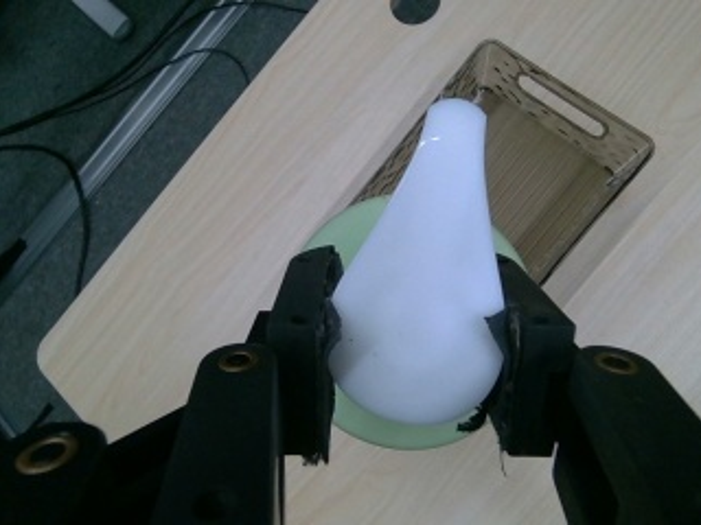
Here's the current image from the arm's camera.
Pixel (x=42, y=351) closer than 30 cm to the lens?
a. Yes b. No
b. No
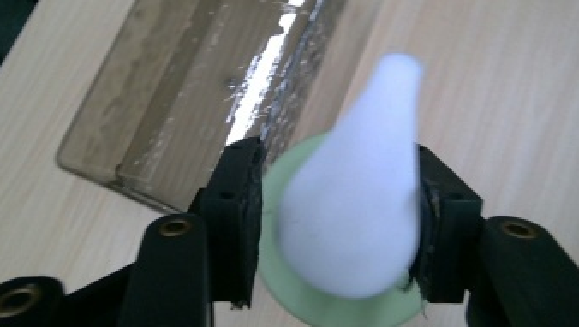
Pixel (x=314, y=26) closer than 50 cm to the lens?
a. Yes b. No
a. Yes
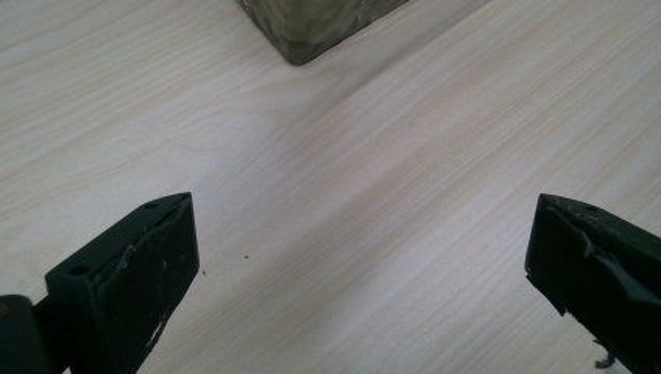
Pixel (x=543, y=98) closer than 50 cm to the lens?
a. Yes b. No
a. Yes
